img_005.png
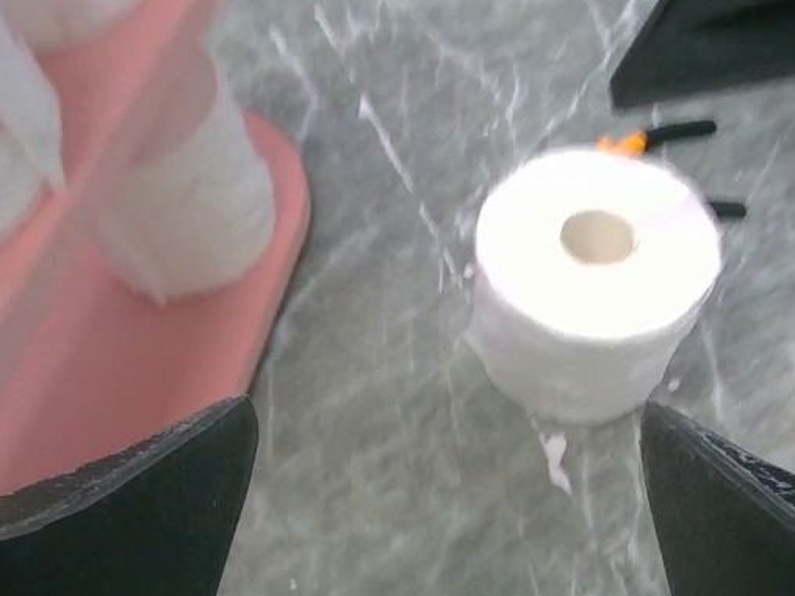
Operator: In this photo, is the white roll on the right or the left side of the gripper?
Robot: right
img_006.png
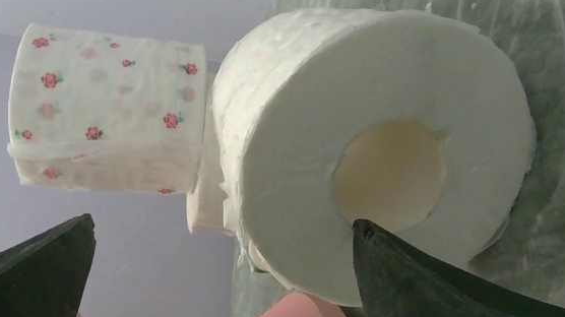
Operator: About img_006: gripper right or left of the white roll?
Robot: right
